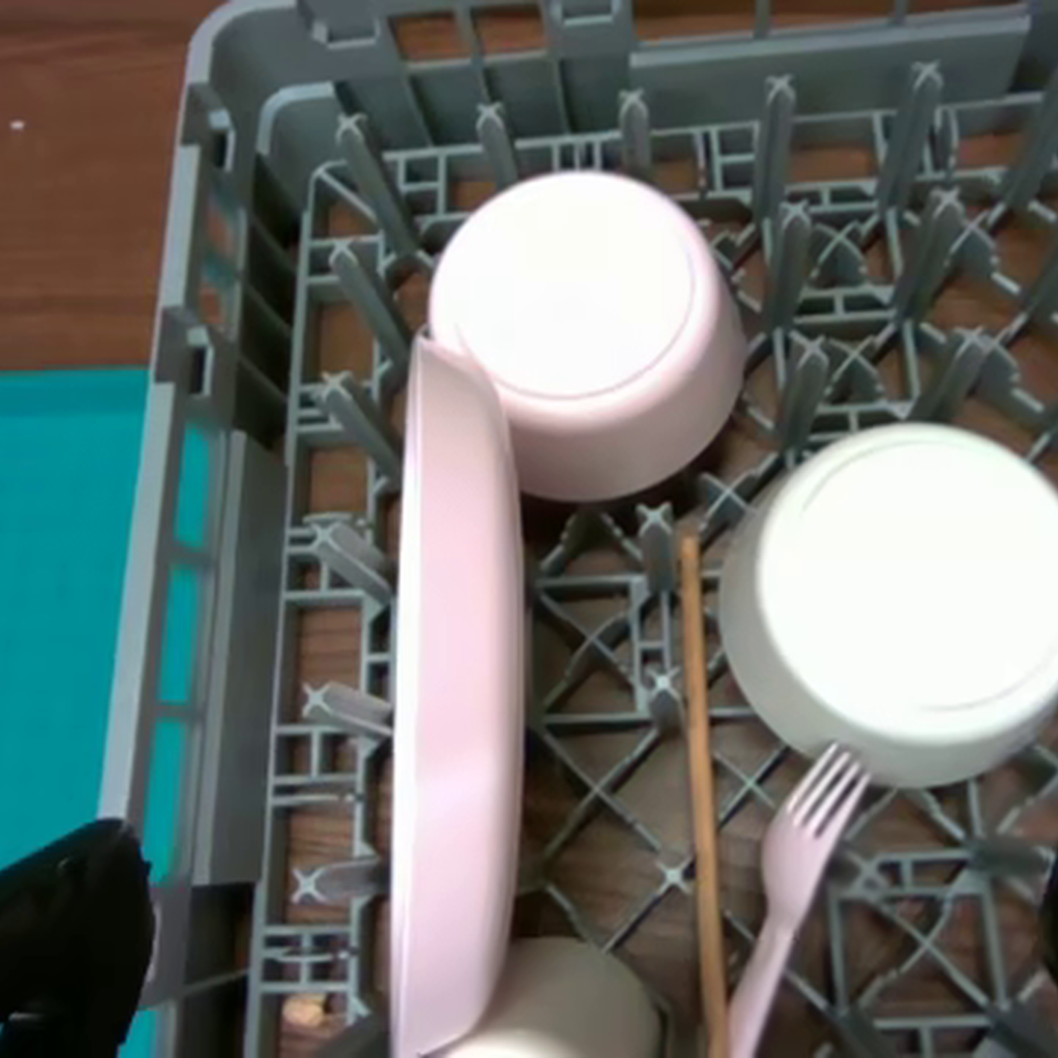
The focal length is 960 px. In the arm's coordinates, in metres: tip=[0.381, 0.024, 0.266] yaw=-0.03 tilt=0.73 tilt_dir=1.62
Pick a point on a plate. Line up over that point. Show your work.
Plate: at (451, 706)
Spot straight below the gripper: (658, 837)
Offset right in the picture ≈ -0.033 m
Offset up in the picture ≈ 0.025 m
Picture right, in the arm's axes = (cos(yaw), sin(yaw)) = (cos(-0.03), sin(-0.03)) = (1.000, -0.030)
Picture up, in the arm's axes = (-sin(yaw), cos(yaw)) = (0.030, 1.000)
Move = offset right × picture right + offset up × picture up = -0.033 × (1.000, -0.030) + 0.025 × (0.030, 1.000) = (-0.032, 0.026) m
Goal = tip + move = (0.381, 0.024) + (-0.032, 0.026) = (0.349, 0.050) m
Distance to move = √((-0.032)² + 0.026²) = 0.041 m
Already lined up (within 0.02 m)? 0.041 ≥ 0.02, so no
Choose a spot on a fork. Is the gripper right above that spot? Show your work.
Fork: at (786, 880)
Spot straight below the gripper: (658, 837)
Offset right in the picture ≈ 0.038 m
Offset up in the picture ≈ -0.011 m
Picture right, in the arm's axes = (cos(yaw), sin(yaw)) = (cos(-0.03), sin(-0.03)) = (1.000, -0.030)
Picture up, in the arm's axes = (-sin(yaw), cos(yaw)) = (0.030, 1.000)
Move = offset right × picture right + offset up × picture up = 0.038 × (1.000, -0.030) + (-0.011) × (0.030, 1.000) = (0.038, -0.012) m
Goal = tip + move = (0.381, 0.024) + (0.038, -0.012) = (0.419, 0.012) m
Distance to move = √(0.038² + (-0.012)²) = 0.040 m
Lined up (within 0.02 m)? 0.040 ≥ 0.02, so no
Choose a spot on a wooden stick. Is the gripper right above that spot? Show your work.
Wooden stick: at (703, 794)
Spot straight below the gripper: (658, 837)
Offset right in the picture ≈ 0.016 m
Offset up in the picture ≈ 0.014 m
Picture right, in the arm's axes = (cos(yaw), sin(yaw)) = (cos(-0.03), sin(-0.03)) = (1.000, -0.030)
Picture up, in the arm's axes = (-sin(yaw), cos(yaw)) = (0.030, 1.000)
Move = offset right × picture right + offset up × picture up = 0.016 × (1.000, -0.030) + 0.014 × (0.030, 1.000) = (0.016, 0.014) m
Goal = tip + move = (0.381, 0.024) + (0.016, 0.014) = (0.397, 0.038) m
Distance to move = √(0.016² + 0.014²) = 0.021 m
Lined up (within 0.02 m)? 0.021 ≥ 0.02, so no
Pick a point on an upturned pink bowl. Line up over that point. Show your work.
Upturned pink bowl: at (583, 324)
Spot straight below the gripper: (658, 837)
Offset right in the picture ≈ -0.020 m
Offset up in the picture ≈ 0.159 m
Picture right, in the arm's axes = (cos(yaw), sin(yaw)) = (cos(-0.03), sin(-0.03)) = (1.000, -0.030)
Picture up, in the arm's axes = (-sin(yaw), cos(yaw)) = (0.030, 1.000)
Move = offset right × picture right + offset up × picture up = -0.020 × (1.000, -0.030) + 0.159 × (0.030, 1.000) = (-0.015, 0.160) m
Goal = tip + move = (0.381, 0.024) + (-0.015, 0.160) = (0.366, 0.184) m
Distance to move = √((-0.015)² + 0.160²) = 0.161 m
Already lined up (within 0.02 m)? 0.161 ≥ 0.02, so no
